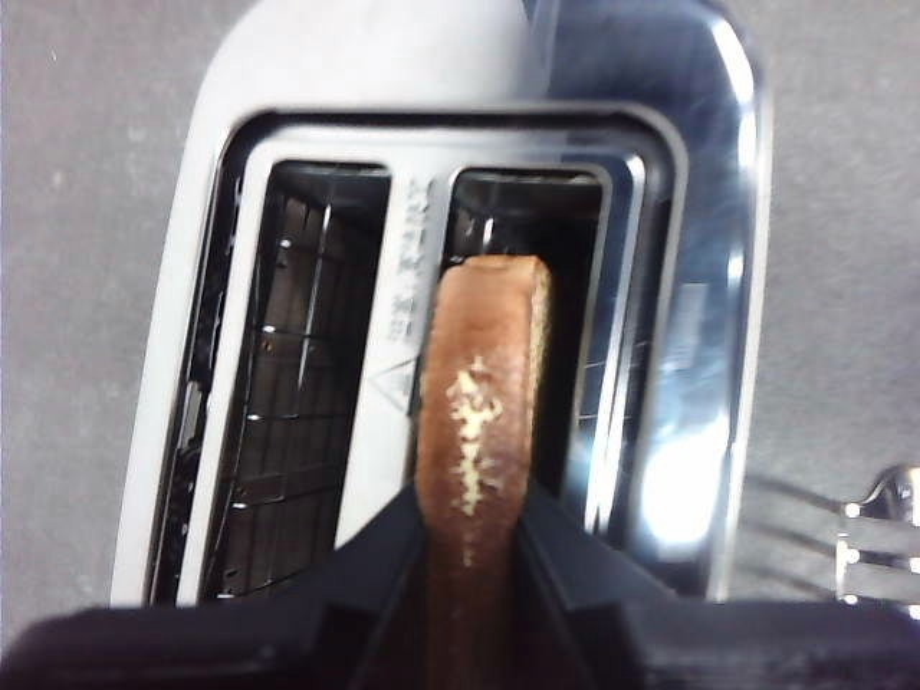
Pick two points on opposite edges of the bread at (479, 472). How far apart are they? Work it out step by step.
Actual span ≈ 1.7 cm
Edge pixels: (415, 465), (528, 478)
Span in the image = √((528 − 415)² + (478 − 465)²) = 114 px
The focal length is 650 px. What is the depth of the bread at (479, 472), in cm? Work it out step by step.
Distance from the camera = focal length × actual span / span in the image = 650 × 1.7 / 114 = 9.7 cm
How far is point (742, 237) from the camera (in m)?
0.136
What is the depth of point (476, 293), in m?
0.101
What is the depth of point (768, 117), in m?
0.137
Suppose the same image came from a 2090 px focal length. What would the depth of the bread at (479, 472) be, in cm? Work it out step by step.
Distance from the camera = focal length × actual span / span in the image = 2090 × 1.7 / 114 = 31.2 cm
